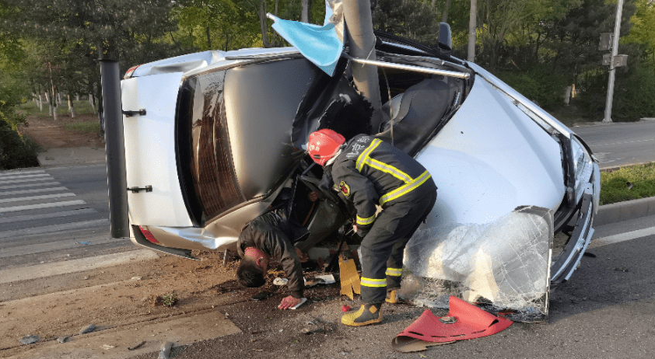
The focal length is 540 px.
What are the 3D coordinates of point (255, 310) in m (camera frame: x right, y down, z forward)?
(-0.51, 0.93, 3.80)

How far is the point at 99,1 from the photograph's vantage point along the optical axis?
613 inches

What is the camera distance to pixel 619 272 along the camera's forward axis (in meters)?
4.47

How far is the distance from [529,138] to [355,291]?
1.69 metres

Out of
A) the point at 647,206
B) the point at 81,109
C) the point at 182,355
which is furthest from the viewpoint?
the point at 81,109

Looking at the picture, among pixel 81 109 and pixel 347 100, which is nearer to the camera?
pixel 347 100

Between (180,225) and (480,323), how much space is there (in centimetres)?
224

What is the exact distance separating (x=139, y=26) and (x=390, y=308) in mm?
14343

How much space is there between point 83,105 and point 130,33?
27379 millimetres

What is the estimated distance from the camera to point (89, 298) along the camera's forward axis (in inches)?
161

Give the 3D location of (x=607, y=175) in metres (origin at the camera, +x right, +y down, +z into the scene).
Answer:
(4.12, -0.06, 8.10)

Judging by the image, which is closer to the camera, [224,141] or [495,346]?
[495,346]

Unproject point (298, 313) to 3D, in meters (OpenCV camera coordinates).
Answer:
(-0.21, 0.94, 3.75)

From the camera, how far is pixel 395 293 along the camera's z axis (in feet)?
12.6

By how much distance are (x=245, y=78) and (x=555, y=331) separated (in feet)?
8.72

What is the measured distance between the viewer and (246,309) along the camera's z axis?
381 centimetres

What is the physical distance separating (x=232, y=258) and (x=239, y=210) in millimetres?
1053

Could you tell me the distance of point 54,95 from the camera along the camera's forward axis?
86.8ft

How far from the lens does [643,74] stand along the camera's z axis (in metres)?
27.4

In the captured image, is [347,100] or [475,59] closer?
[347,100]

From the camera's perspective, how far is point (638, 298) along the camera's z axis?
3.93 meters

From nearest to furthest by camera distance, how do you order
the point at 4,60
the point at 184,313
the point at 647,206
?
1. the point at 184,313
2. the point at 647,206
3. the point at 4,60

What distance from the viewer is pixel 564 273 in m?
3.51
